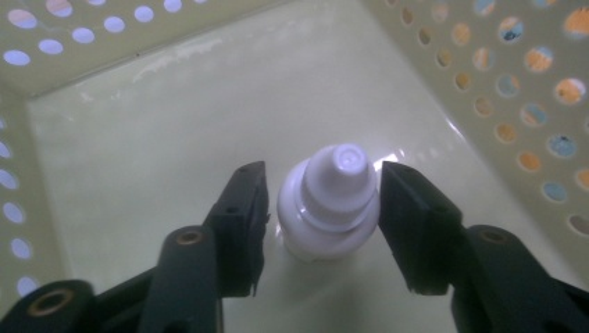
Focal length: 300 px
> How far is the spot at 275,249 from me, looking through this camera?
approx. 13.3 cm
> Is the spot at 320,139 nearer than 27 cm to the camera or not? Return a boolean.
true
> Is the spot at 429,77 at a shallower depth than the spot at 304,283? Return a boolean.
false
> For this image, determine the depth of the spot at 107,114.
approx. 15.1 cm
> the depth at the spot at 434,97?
approx. 15.8 cm
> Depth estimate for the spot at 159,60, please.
approx. 16.3 cm
